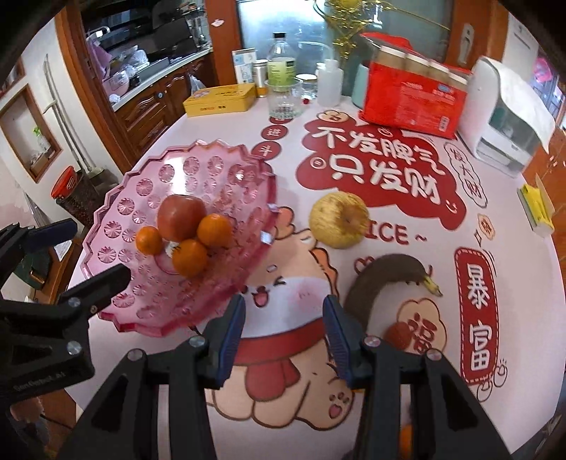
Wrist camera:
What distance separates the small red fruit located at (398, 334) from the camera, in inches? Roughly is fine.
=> 7 in
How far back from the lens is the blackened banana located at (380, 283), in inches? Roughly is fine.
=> 8 in
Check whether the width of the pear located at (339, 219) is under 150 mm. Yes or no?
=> yes
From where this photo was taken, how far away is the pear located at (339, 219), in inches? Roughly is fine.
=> 9 in
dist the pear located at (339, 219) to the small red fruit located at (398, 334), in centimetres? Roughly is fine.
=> 14 cm
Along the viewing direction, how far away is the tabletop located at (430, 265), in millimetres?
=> 246 mm
